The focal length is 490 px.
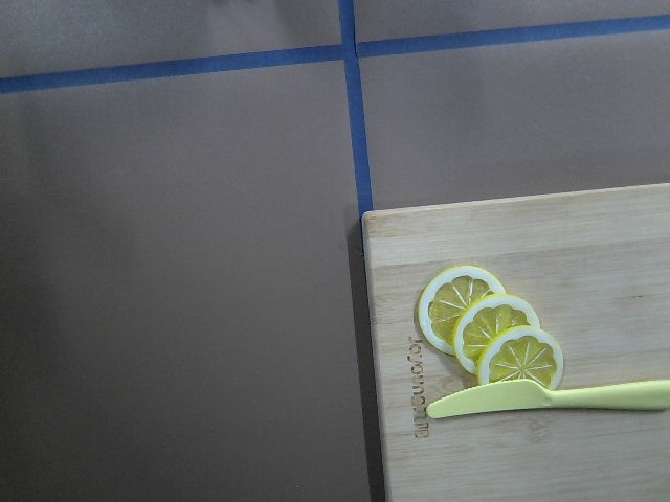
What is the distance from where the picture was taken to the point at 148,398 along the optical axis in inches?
13.04

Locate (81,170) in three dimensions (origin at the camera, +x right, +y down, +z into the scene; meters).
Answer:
(-0.167, -0.055, 0.320)

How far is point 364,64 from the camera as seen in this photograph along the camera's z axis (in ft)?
1.057

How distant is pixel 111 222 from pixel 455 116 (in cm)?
24.0

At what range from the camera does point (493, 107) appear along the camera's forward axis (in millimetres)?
327

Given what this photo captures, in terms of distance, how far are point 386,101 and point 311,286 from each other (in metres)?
0.133

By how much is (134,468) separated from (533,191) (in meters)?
0.332

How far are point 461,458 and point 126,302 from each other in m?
0.249

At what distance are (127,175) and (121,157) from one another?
1.2 centimetres

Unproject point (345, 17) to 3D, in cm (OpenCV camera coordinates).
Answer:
(0.7, -15.6, 32.0)

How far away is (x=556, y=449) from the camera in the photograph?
0.332 meters

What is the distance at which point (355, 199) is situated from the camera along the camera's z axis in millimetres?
328

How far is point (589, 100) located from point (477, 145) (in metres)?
0.082

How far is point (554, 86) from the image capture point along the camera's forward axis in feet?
1.076

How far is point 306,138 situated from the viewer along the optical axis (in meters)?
0.324

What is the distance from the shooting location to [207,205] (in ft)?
1.065

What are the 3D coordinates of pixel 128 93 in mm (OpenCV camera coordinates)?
(-135, -105, 318)

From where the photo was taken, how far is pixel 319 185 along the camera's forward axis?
0.327 meters
